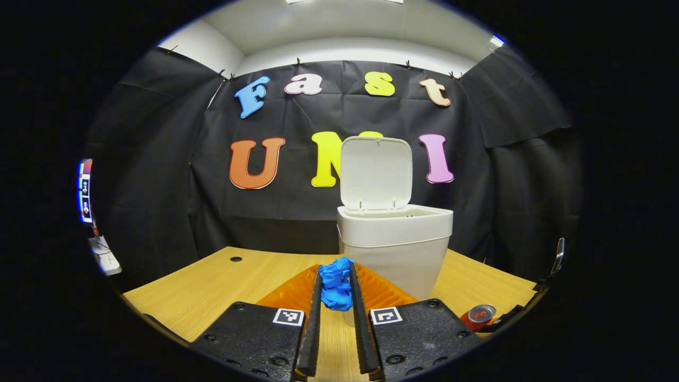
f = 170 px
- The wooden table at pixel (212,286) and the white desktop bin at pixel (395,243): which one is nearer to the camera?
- the white desktop bin
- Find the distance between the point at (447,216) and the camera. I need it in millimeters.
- 214 millimeters
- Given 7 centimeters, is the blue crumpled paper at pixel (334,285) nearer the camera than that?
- no
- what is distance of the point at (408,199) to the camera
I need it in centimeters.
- 41 centimeters
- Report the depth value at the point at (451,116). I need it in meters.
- 0.73 meters
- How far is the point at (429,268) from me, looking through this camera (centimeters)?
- 22 centimeters
